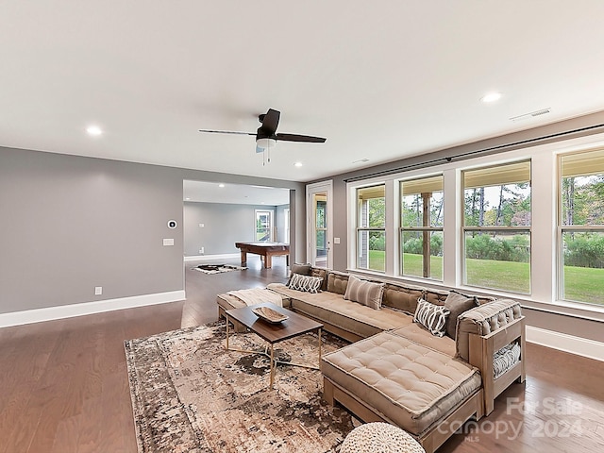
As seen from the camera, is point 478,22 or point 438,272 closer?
point 478,22

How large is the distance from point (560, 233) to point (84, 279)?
6.77 metres

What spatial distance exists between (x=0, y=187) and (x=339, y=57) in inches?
200

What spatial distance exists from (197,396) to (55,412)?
1031mm

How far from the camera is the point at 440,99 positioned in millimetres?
2639

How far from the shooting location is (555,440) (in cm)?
182

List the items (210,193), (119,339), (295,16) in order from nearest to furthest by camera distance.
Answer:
(295,16)
(119,339)
(210,193)

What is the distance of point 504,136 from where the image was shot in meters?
3.66

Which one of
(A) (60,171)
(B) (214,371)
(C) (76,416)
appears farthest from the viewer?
(A) (60,171)

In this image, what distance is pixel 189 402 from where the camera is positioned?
2191 mm

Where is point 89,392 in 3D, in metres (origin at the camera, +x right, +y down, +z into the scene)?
(-1.80, 1.40, 2.37)

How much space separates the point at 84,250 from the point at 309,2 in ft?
16.5

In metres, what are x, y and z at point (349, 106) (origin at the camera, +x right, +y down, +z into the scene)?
(0.47, -1.19, 2.78)

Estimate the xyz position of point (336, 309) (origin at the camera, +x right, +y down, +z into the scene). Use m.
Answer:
(0.42, 1.00, 3.39)

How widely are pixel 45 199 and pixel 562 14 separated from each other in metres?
6.13

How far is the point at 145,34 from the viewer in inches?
67.5

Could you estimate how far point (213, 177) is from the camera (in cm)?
584

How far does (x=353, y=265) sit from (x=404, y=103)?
155 inches

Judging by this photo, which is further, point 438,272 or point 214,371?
point 438,272

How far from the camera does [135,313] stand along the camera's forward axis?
4.57 m

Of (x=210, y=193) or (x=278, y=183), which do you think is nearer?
(x=278, y=183)

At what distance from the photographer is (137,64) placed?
2.03 metres

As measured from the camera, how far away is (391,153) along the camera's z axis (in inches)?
181
